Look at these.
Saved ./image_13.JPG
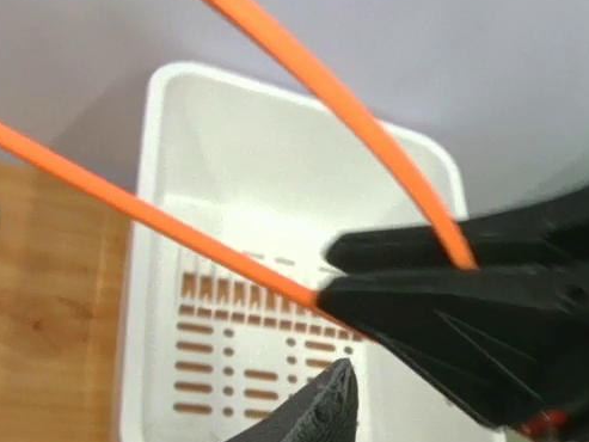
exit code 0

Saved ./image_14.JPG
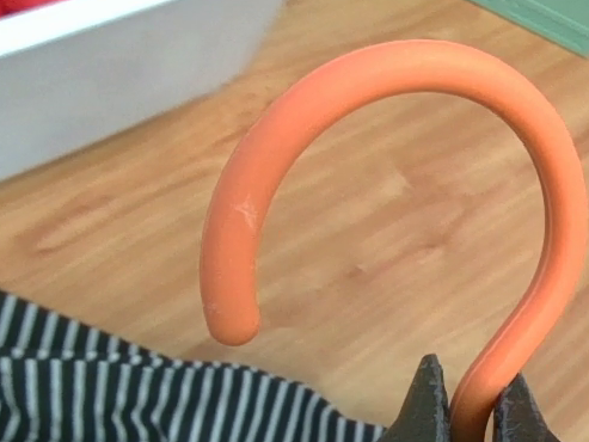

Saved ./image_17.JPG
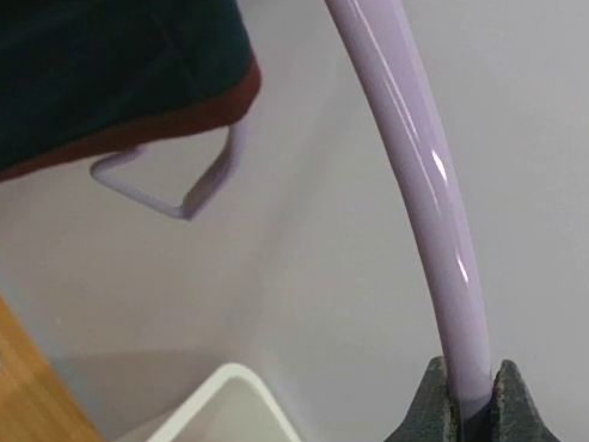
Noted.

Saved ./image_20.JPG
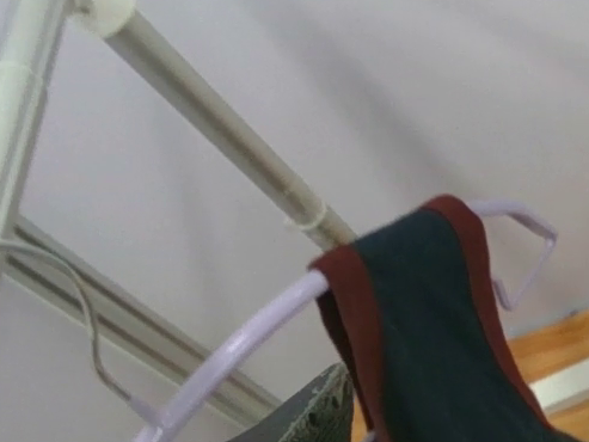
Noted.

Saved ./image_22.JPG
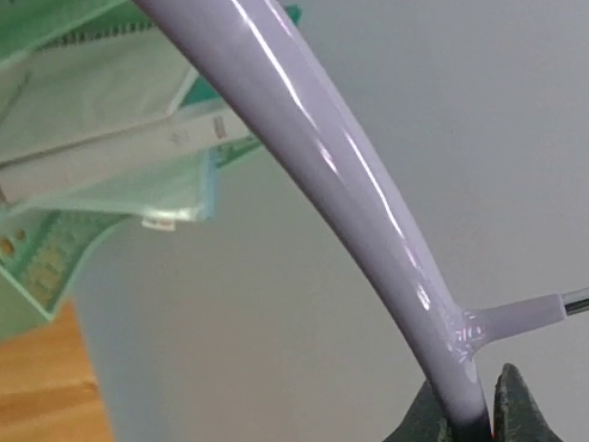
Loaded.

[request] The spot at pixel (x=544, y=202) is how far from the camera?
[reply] Looks like 70 centimeters.
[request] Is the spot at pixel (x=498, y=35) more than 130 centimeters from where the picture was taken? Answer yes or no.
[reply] No.
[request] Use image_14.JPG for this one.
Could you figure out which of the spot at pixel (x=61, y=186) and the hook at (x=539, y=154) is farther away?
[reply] The spot at pixel (x=61, y=186) is deeper.
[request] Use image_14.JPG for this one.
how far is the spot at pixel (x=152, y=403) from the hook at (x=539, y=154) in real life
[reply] Roughly 32 centimeters in a straight line.
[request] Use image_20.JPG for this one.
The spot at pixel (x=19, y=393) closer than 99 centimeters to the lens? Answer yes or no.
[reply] Yes.
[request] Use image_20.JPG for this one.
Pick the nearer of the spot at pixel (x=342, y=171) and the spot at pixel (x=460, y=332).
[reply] Closer: the spot at pixel (x=460, y=332)
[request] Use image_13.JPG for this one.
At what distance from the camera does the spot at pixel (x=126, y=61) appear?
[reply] Looks like 67 centimeters.
